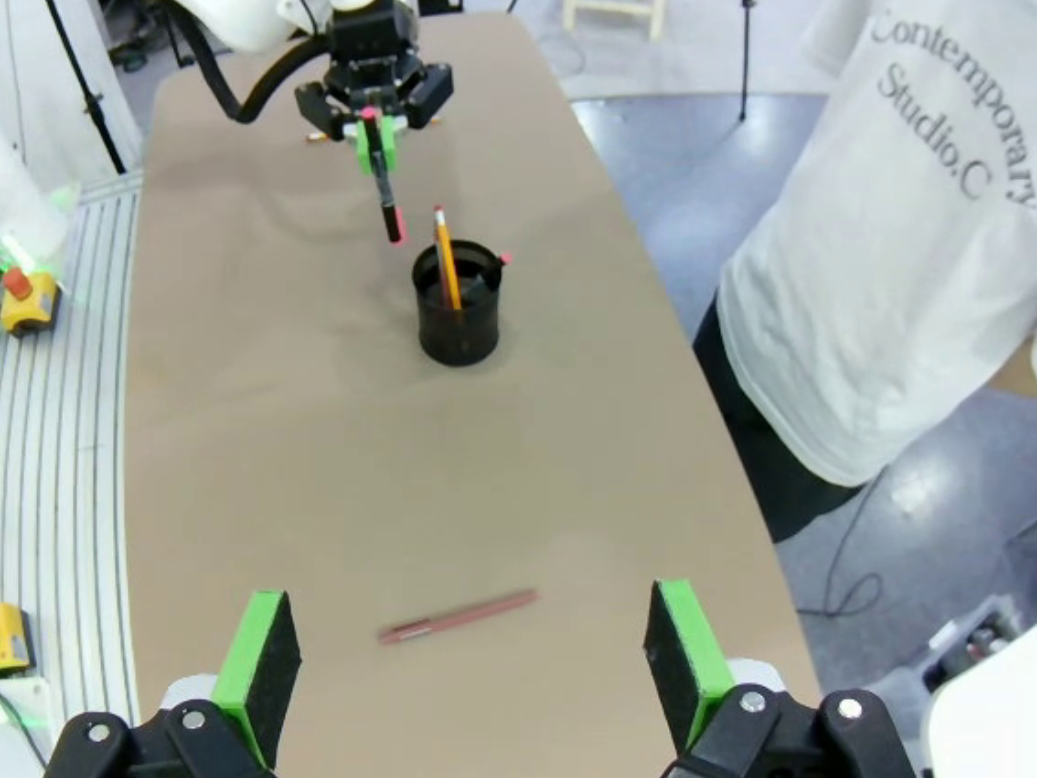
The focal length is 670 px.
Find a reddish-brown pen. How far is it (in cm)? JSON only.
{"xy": [459, 617], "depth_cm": 54.8}
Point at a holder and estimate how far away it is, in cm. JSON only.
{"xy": [465, 315], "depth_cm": 59.4}
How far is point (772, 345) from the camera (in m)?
0.714
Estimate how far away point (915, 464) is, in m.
1.605
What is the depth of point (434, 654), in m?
0.537
